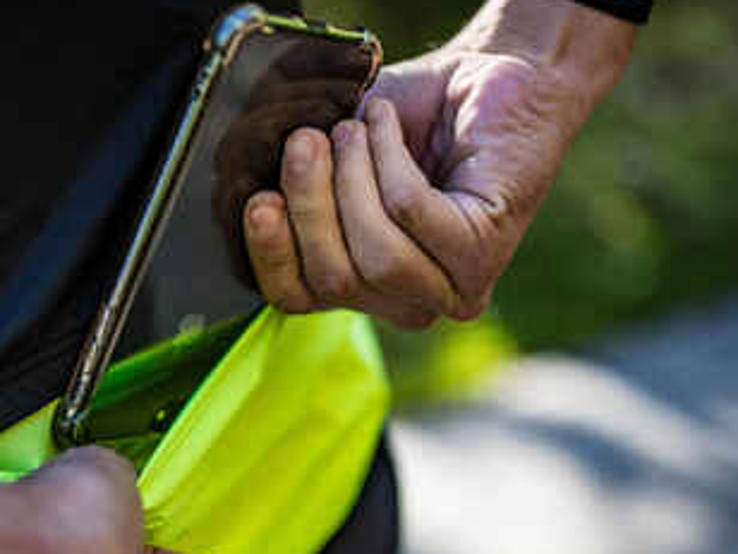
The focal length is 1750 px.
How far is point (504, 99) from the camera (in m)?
0.58
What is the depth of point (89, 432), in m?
0.54
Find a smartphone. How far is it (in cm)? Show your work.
Location: (216, 185)
Opposite edges: (63, 444), (312, 22)
Apparent size = √((312 − 63)² + (444 − 22)²) = 490 px
Physical size ≈ 14.8 cm
Depth = focal length × physical size ÷ apparent size = 1750 × 14.8 ÷ 490 = 52.9 cm
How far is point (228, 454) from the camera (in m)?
0.55
